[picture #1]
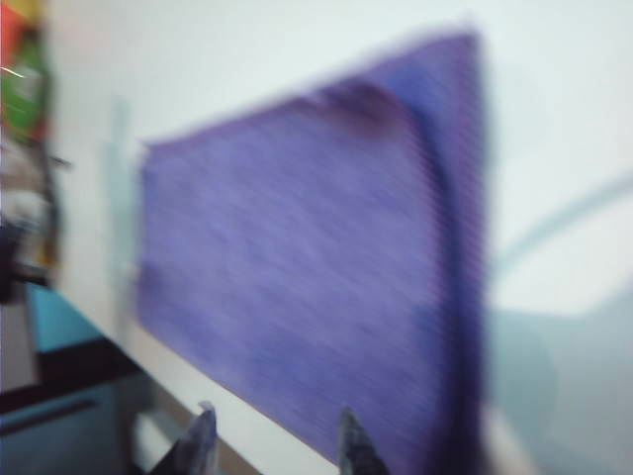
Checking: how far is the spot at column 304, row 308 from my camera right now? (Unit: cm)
19.6cm.
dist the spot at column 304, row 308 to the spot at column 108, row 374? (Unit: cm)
322.2cm.
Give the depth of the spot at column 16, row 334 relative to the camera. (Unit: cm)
243.6cm.
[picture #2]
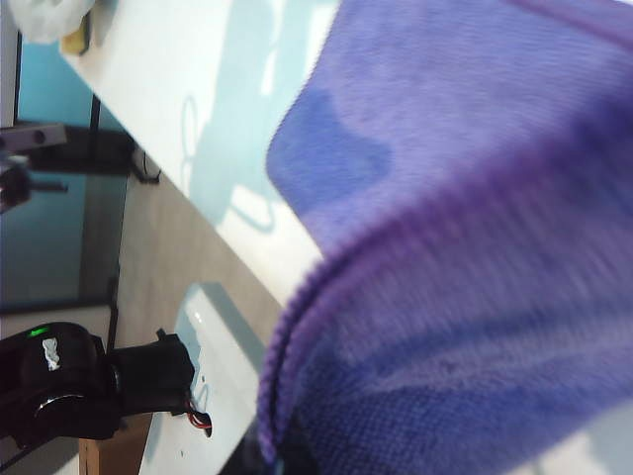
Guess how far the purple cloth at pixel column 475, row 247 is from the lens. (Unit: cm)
17.3cm.
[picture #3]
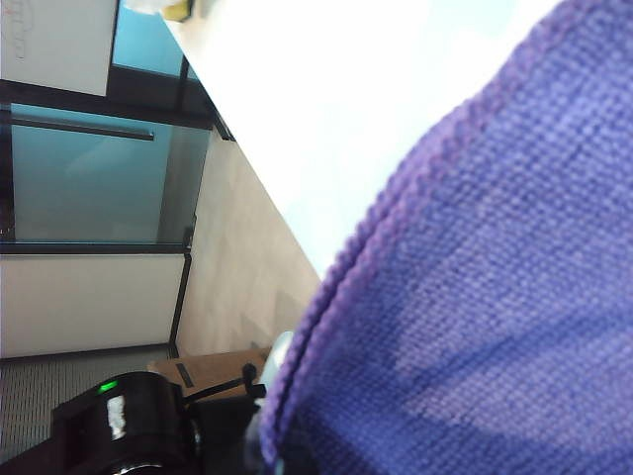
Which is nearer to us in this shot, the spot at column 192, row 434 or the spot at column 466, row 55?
The spot at column 466, row 55.
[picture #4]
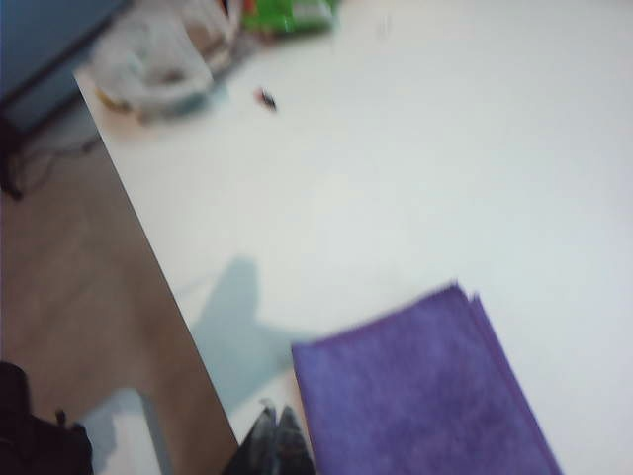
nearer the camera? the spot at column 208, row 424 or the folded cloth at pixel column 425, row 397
The folded cloth at pixel column 425, row 397.
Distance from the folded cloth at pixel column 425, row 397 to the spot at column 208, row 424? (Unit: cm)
107.6cm.
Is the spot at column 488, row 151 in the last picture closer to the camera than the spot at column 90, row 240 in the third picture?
Yes.
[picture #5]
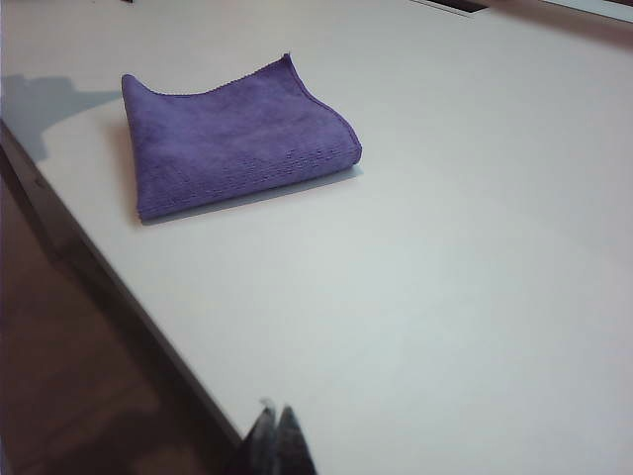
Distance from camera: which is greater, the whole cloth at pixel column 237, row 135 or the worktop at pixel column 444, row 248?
The whole cloth.
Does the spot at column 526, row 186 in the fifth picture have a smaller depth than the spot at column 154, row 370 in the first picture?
Yes.
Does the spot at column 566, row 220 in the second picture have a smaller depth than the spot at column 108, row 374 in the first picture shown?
Yes.
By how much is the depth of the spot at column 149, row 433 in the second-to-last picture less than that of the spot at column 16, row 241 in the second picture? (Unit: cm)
255.8cm.
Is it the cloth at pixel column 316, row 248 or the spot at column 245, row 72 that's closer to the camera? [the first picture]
The cloth at pixel column 316, row 248.
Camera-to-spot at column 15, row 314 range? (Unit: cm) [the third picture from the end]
338.0cm.
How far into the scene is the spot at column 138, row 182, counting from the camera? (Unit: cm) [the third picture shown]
321.9cm.
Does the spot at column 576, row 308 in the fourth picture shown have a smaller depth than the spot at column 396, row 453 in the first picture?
No.
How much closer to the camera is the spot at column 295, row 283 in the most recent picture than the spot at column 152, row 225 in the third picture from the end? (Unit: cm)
321.0cm.
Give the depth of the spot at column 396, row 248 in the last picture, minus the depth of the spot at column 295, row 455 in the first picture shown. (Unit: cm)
4.4cm.
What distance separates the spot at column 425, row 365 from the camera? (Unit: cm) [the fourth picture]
32.9cm.
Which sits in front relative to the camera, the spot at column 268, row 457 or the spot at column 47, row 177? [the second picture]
The spot at column 268, row 457.
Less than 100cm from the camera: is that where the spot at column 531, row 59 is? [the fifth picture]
Yes.
